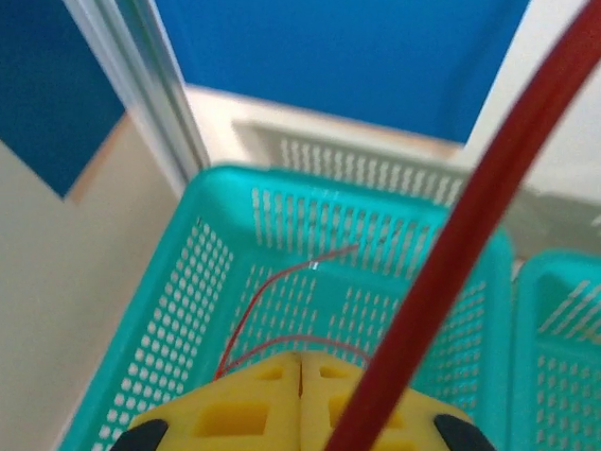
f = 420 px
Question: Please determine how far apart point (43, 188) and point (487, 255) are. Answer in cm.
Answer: 33.8 cm

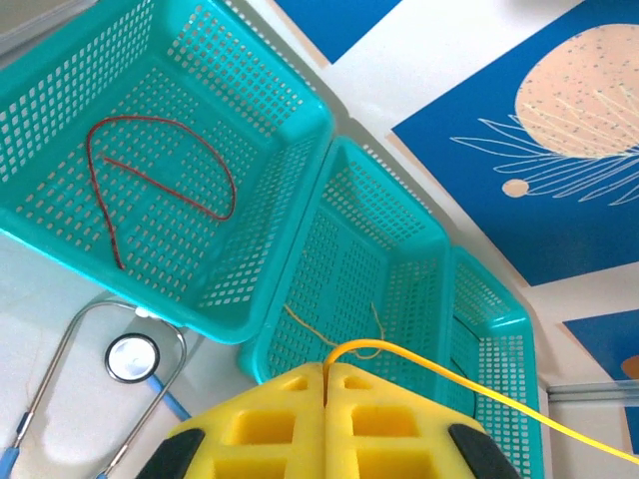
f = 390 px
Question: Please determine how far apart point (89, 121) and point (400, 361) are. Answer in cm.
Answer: 47.3 cm

